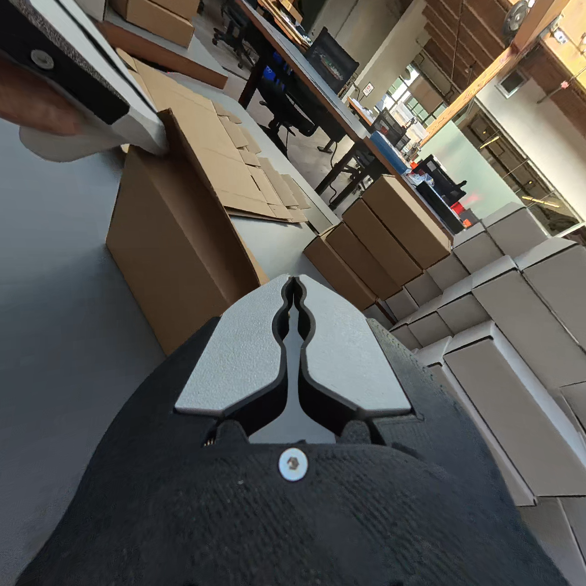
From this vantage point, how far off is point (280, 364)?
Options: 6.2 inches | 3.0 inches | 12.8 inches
3.0 inches

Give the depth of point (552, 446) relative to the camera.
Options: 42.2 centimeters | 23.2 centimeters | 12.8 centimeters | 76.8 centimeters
23.2 centimeters

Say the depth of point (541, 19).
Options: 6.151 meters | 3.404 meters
3.404 meters

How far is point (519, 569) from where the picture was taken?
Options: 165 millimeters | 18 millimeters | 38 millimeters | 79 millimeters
38 millimeters

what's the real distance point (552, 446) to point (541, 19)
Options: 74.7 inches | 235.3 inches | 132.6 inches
235.3 inches

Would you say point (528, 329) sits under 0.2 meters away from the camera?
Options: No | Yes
No

